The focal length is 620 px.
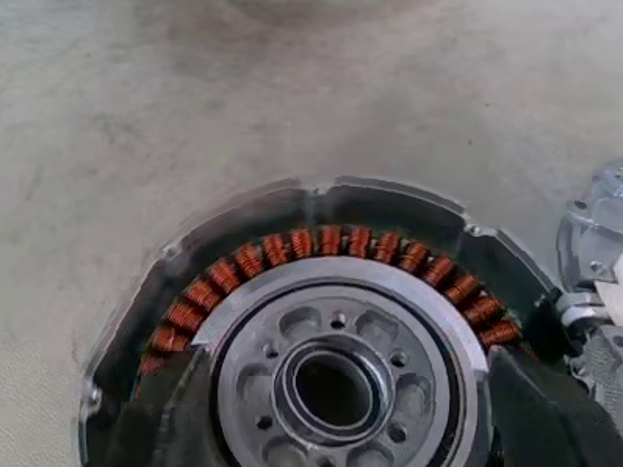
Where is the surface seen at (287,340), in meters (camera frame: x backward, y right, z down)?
(-0.115, -0.005, 0.020)

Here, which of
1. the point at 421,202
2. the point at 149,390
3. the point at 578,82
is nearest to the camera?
the point at 149,390

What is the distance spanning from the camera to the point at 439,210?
145 millimetres

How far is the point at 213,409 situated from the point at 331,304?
3.0 centimetres

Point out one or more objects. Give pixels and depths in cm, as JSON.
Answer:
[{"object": "round copper-wound motor housing", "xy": [331, 441], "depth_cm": 10.5}]

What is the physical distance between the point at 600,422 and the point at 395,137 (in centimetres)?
11.9

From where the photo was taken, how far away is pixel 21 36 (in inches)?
9.62

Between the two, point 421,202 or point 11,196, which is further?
point 11,196

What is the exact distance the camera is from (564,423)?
0.251 feet

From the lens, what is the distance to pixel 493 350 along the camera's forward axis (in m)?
0.104

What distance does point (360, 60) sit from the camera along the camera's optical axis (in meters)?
0.205

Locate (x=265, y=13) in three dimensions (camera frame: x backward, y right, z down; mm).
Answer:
(-226, -17, -79)

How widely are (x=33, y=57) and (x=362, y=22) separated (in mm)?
125

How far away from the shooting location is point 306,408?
0.108m

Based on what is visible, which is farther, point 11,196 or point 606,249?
point 11,196

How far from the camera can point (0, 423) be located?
0.149 meters

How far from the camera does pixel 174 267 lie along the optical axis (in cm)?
14.6

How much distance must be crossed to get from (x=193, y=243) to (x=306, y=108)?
0.067 m
